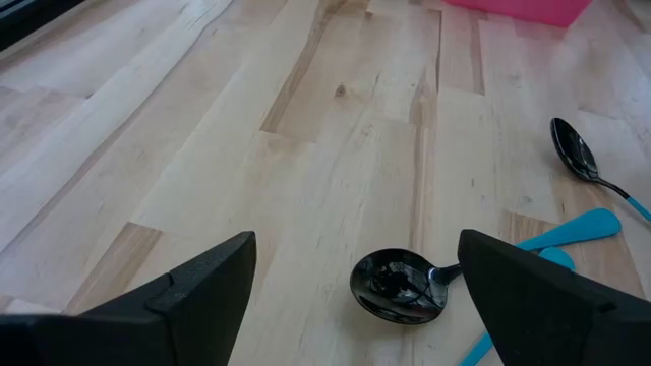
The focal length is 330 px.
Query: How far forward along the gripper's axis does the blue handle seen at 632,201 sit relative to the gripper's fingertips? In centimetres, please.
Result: approx. 11.6 cm
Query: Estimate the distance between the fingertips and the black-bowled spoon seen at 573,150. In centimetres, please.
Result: approx. 22.5 cm
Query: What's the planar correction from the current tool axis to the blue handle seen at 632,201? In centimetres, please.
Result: right by 20.3 cm, down by 3.3 cm
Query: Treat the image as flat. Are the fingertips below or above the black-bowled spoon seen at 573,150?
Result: below
